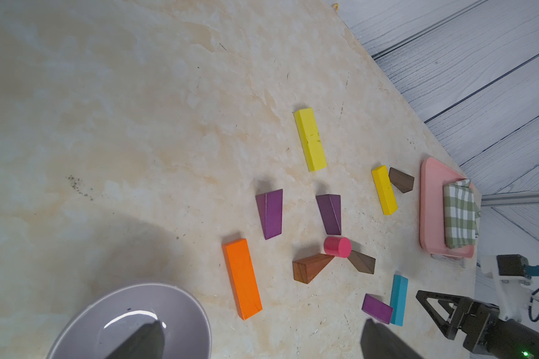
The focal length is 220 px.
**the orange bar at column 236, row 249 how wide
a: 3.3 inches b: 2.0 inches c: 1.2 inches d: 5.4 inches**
c

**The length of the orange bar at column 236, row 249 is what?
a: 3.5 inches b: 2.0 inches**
a

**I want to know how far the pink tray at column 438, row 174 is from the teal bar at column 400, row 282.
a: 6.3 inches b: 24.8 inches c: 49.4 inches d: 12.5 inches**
d

